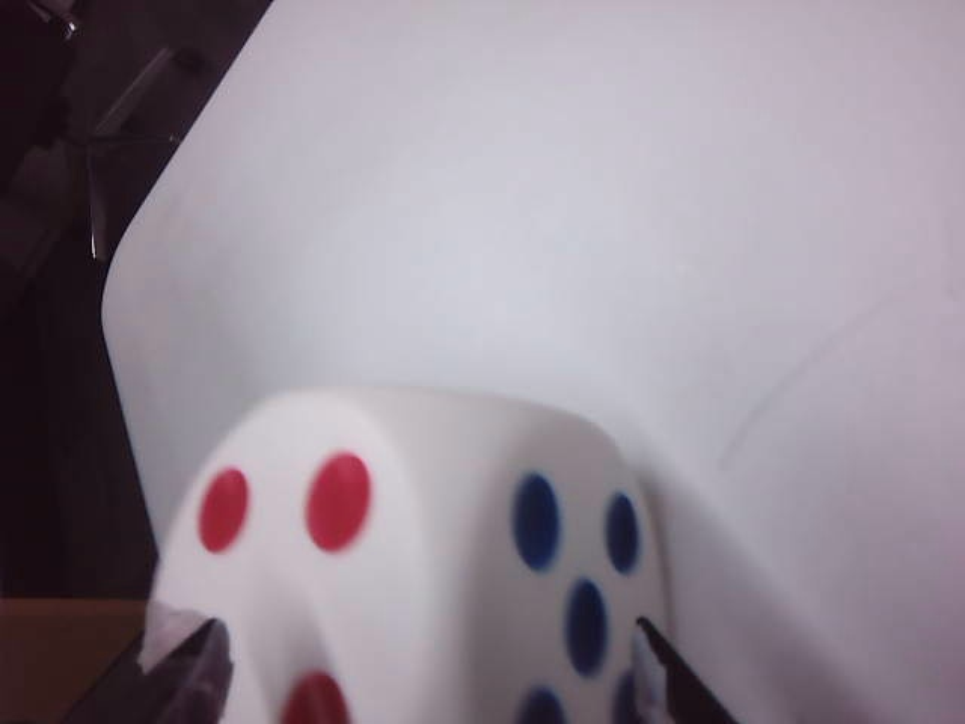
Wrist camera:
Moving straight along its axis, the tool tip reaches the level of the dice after 1.1 centimetres.
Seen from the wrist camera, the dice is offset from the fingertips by 0.4 centimetres to the left.
